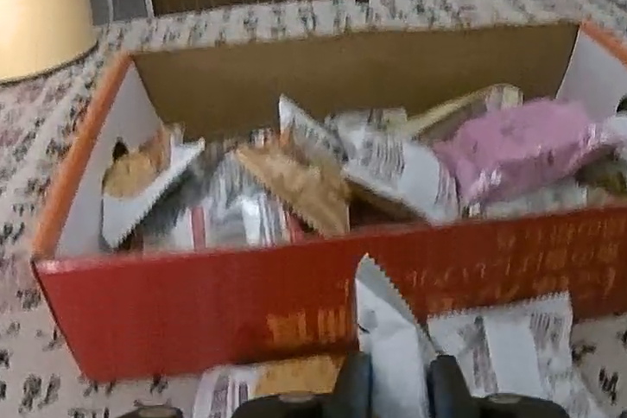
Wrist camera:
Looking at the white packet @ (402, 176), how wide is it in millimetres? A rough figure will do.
roughly 54 millimetres
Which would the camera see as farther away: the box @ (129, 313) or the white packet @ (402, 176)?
the white packet
